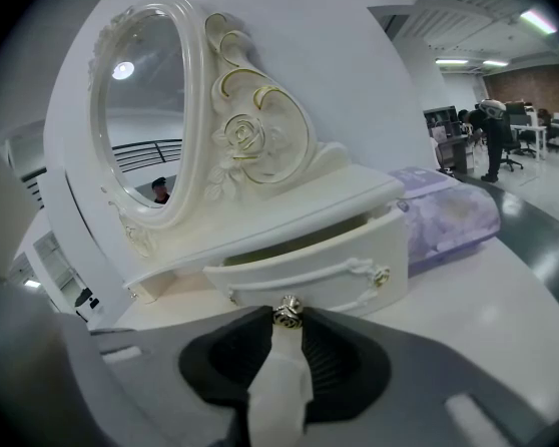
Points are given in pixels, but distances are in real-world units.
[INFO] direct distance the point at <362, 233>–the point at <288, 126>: 18 centimetres.
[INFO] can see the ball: False.
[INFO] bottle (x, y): No bottle in this image.
